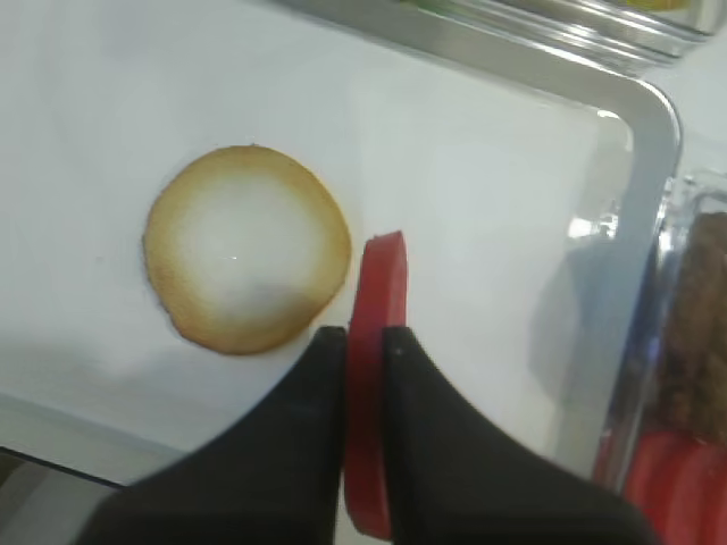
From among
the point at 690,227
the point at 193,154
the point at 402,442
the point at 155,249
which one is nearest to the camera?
the point at 402,442

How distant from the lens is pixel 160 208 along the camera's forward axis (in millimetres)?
258

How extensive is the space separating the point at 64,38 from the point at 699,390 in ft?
1.087

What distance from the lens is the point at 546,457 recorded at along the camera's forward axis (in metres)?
0.278

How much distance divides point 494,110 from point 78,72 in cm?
20.9

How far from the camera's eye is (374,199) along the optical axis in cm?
28.1

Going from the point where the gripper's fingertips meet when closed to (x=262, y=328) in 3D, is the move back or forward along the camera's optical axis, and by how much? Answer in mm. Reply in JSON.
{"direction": "forward", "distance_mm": 135}

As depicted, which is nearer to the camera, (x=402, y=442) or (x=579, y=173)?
(x=402, y=442)

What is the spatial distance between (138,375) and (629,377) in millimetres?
229

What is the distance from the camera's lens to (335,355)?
102 mm

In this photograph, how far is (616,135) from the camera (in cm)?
28.8

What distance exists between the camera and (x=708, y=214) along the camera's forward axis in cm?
23.0

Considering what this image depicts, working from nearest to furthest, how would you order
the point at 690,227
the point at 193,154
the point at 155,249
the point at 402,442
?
the point at 402,442, the point at 690,227, the point at 155,249, the point at 193,154

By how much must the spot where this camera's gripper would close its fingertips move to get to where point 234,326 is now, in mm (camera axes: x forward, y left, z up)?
(135, 61, -8)

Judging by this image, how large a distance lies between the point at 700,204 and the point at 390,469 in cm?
20.7

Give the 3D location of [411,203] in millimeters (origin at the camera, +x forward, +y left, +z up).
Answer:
(282, -23, 26)

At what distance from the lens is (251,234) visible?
25.9 centimetres

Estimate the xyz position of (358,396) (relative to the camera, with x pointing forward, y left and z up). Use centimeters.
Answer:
(11.1, 0.2, -2.8)

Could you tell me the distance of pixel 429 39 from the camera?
0.911 feet

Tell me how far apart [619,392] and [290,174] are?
18.2 cm

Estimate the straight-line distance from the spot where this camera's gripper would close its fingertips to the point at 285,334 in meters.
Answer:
0.142

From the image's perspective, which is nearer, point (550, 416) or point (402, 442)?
point (402, 442)

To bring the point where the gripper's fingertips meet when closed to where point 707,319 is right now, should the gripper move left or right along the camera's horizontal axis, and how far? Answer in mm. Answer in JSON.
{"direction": "right", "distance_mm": 125}

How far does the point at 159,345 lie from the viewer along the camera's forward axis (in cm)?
27.2

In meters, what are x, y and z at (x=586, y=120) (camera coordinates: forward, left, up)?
(0.288, -0.114, 0.069)

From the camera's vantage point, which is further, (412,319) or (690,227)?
(412,319)

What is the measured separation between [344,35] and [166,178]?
116 millimetres
